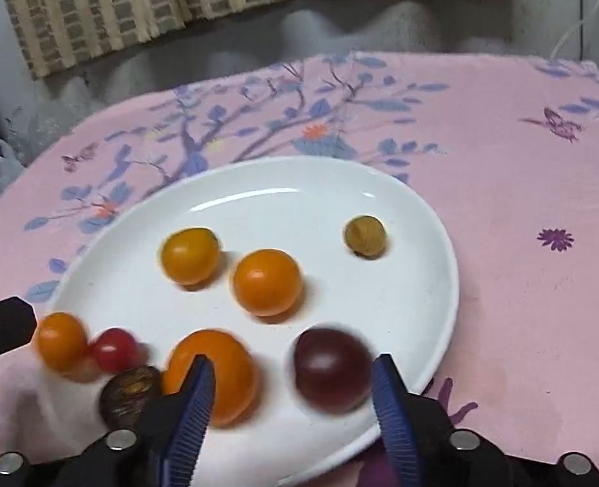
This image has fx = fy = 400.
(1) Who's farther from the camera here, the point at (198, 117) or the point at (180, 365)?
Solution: The point at (198, 117)
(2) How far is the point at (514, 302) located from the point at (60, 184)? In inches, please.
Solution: About 20.5 inches
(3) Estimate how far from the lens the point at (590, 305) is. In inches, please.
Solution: About 7.2 inches
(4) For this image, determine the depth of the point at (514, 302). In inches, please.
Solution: About 7.9 inches
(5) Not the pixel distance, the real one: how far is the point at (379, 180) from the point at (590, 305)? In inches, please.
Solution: About 6.3 inches
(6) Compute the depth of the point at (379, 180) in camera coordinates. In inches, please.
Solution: About 10.4 inches
